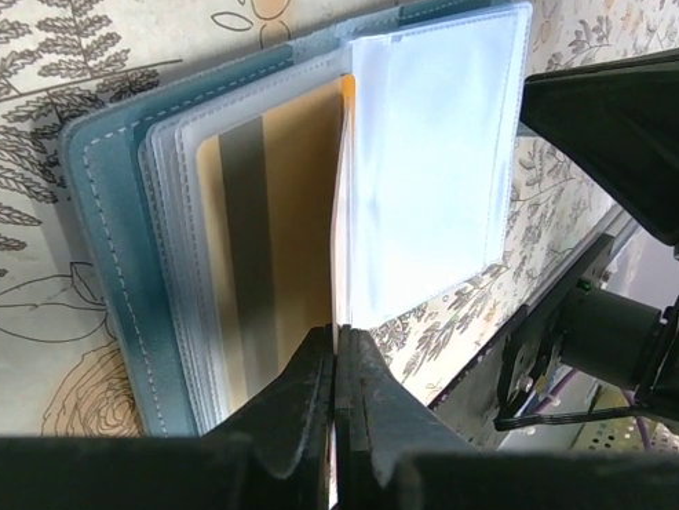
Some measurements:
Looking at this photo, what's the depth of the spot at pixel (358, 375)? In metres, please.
Depth: 0.105 metres.
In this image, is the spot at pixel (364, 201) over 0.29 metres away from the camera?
No.
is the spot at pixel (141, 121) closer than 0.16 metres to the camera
Yes.
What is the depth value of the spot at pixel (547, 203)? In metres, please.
The camera is 0.345 metres from the spot at pixel (547, 203).
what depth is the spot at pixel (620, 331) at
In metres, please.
I'd estimate 0.398 metres.
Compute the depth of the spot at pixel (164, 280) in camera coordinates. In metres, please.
I'd estimate 0.123 metres.
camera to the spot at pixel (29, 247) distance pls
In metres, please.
About 0.105 metres from the camera.
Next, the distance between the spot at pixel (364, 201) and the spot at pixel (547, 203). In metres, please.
approx 0.206 metres
